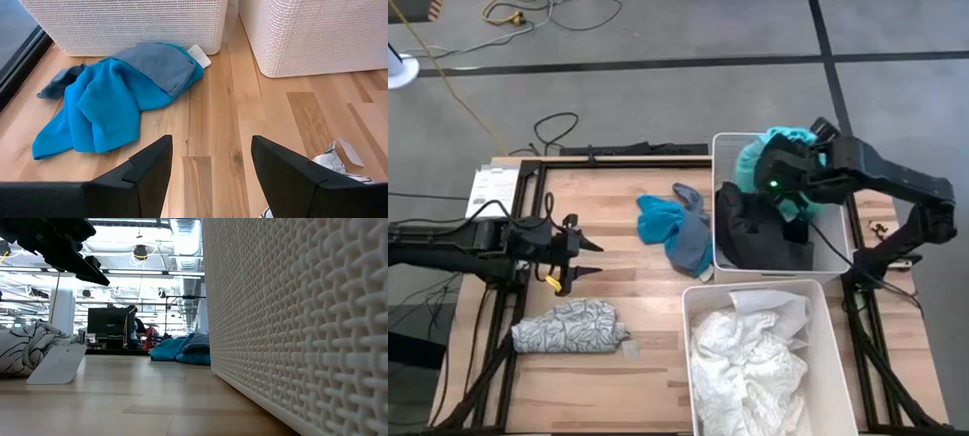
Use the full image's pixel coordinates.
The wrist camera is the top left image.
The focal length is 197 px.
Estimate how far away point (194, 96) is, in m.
0.339
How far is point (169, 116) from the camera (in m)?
0.315
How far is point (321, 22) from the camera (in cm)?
25.9
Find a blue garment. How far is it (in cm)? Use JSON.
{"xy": [97, 106], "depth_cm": 27.4}
